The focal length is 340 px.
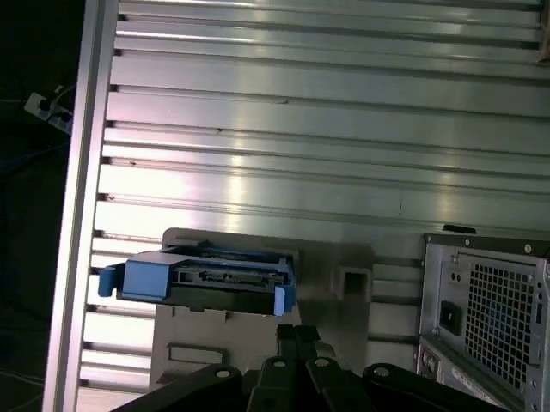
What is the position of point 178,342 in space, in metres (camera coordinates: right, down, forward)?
(-0.097, 0.137, 0.349)

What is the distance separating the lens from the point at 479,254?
0.276 metres

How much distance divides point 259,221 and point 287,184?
0.159ft

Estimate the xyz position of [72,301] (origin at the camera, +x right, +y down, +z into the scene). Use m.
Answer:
(-0.217, 0.100, 0.366)

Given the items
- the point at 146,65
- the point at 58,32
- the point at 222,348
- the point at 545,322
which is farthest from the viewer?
the point at 58,32

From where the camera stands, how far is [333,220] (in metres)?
0.360

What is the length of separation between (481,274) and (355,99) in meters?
0.208

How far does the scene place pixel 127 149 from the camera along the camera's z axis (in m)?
0.370

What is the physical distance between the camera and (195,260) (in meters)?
0.234

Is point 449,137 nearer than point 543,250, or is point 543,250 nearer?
point 543,250

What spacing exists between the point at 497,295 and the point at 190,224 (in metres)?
0.281

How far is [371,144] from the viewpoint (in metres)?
0.363

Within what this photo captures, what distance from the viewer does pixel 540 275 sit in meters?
0.187

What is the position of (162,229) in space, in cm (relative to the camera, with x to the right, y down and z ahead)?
(-11.8, 2.1, 36.5)

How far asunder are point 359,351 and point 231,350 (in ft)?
0.428

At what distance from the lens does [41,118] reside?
118.8cm

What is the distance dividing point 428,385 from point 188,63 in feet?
1.218

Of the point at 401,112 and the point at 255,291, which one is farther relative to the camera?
the point at 401,112

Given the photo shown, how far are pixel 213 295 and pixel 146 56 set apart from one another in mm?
299

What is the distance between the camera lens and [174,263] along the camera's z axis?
0.683ft

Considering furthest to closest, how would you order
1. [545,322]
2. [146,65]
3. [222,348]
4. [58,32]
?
1. [58,32]
2. [146,65]
3. [222,348]
4. [545,322]

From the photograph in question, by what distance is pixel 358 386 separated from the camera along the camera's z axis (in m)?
0.093

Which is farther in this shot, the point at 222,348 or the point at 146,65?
the point at 146,65
